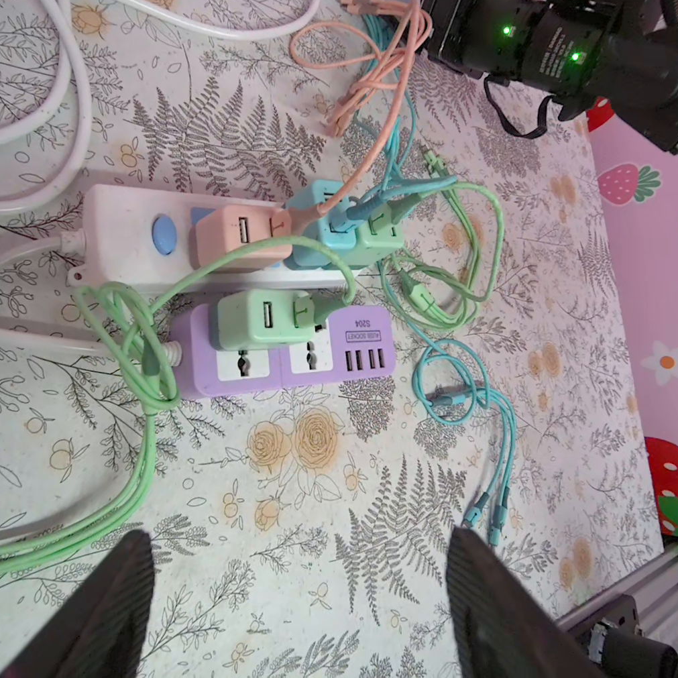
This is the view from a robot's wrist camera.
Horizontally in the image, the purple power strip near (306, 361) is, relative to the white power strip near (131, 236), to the right.
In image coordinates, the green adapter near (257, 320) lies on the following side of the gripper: left.
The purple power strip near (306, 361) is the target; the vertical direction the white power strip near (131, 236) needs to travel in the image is down.
